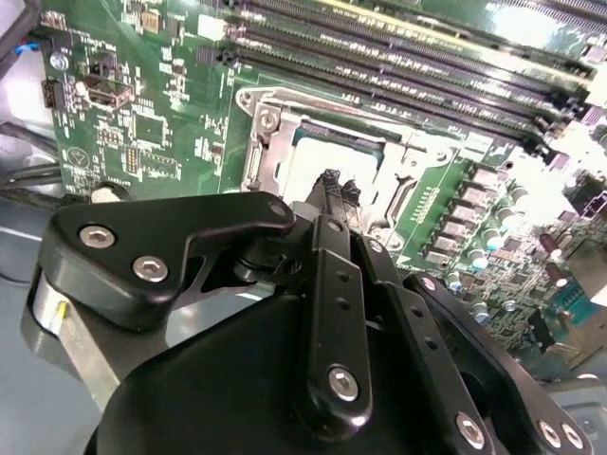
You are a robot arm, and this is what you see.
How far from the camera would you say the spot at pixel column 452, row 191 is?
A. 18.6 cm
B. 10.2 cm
A

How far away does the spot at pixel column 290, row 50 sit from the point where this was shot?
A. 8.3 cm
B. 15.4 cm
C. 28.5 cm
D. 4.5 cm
B

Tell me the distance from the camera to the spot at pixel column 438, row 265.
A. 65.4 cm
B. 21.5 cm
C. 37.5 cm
B

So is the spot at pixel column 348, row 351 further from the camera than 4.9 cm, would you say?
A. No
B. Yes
B

